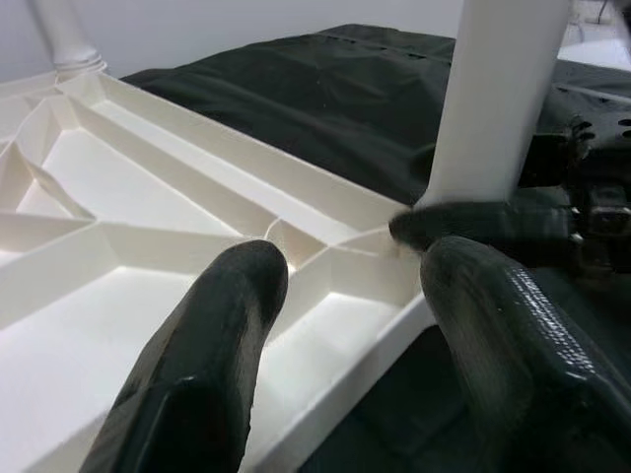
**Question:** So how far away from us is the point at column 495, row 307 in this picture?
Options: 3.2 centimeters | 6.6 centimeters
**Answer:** 6.6 centimeters

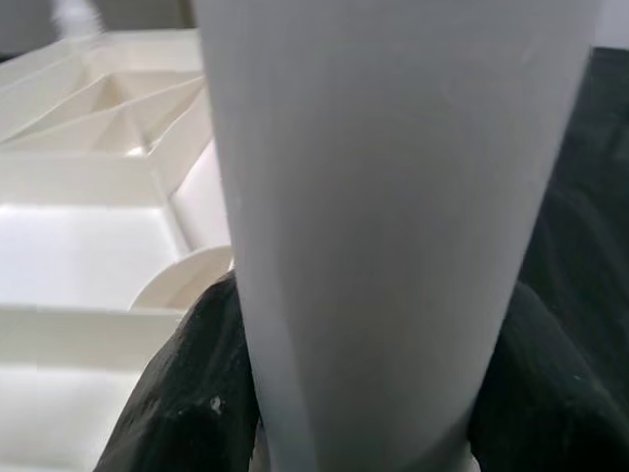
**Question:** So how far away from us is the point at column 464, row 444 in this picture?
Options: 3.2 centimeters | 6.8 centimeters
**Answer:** 6.8 centimeters

